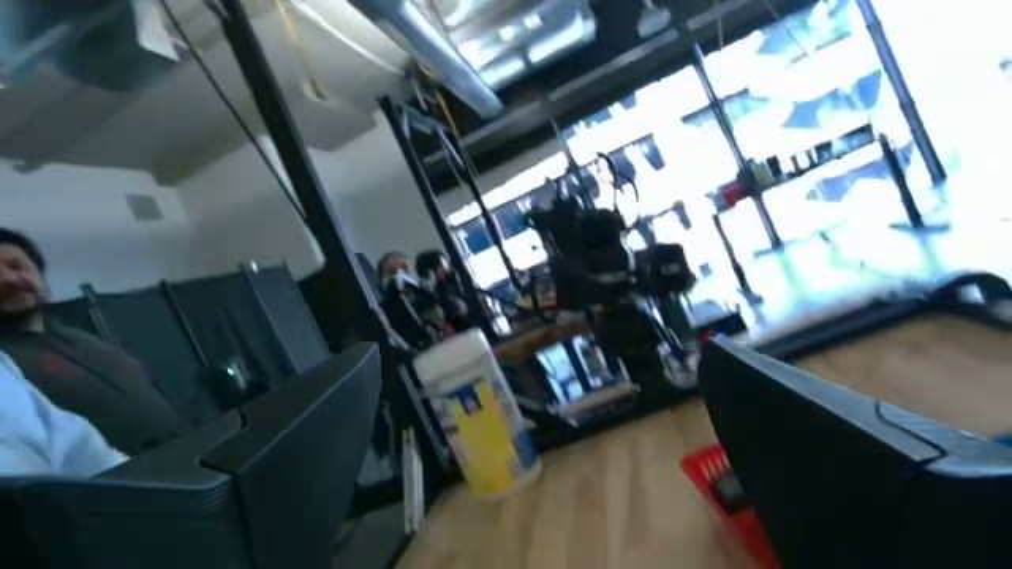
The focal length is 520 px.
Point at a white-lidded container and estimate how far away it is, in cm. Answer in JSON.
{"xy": [462, 378], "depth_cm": 67.1}
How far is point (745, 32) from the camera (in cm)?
422.3
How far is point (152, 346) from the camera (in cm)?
264.5
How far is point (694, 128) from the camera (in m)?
4.406
